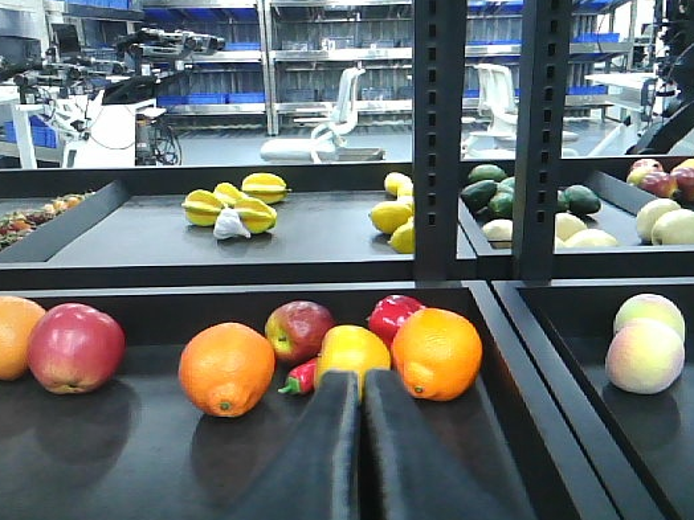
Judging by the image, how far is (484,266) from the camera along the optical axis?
2.965 ft

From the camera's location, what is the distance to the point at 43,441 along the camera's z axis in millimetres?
638

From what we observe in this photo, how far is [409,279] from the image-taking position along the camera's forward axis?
0.910 m

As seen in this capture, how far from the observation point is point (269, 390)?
71.4cm

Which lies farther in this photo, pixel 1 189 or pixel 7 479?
pixel 1 189

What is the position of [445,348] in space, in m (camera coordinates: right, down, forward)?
(0.098, 0.089, 0.651)

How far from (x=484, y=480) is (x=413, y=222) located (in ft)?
1.145

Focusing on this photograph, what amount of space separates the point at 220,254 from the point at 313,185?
0.485 metres

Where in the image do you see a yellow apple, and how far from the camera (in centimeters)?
[351, 349], 64.8 centimeters

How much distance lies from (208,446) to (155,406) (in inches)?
3.98

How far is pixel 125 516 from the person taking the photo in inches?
21.01

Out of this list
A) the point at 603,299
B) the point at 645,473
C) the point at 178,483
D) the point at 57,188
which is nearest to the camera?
the point at 645,473

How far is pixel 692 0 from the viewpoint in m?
2.259

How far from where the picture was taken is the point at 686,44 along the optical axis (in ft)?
7.585

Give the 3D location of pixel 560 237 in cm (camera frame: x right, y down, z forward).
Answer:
(33.5, -3.5, 102.4)

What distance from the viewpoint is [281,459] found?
0.282ft

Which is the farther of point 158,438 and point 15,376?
point 15,376

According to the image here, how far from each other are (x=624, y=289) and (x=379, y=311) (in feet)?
0.991
